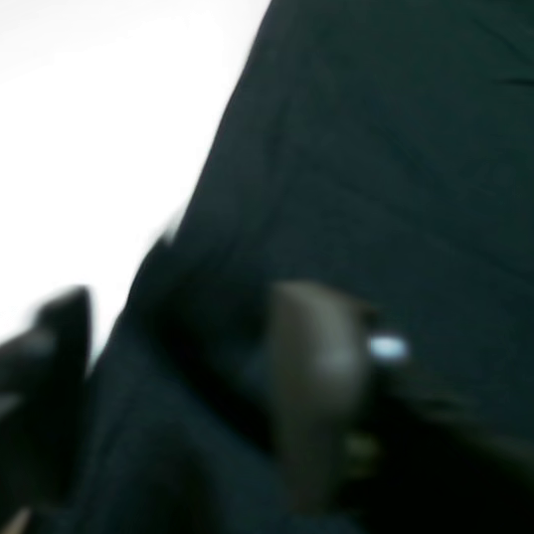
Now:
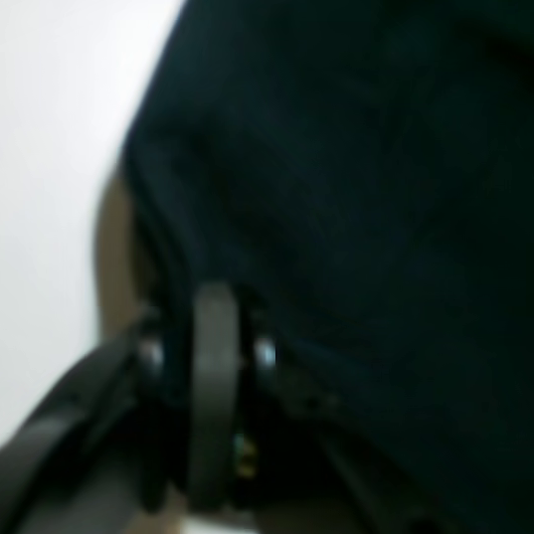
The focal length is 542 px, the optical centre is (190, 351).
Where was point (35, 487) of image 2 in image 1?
on the gripper
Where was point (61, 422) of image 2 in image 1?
on the gripper
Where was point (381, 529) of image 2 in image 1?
on the gripper
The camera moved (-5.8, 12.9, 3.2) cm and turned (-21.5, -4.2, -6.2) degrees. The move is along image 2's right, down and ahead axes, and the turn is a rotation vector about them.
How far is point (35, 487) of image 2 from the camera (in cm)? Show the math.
Same point in image 1: it moves with the camera, so can't triangulate
Estimated depth ≈ 6.8 cm
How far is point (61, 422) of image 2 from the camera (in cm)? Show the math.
Same point in image 1: it moves with the camera, so can't triangulate
Estimated depth ≈ 8.1 cm
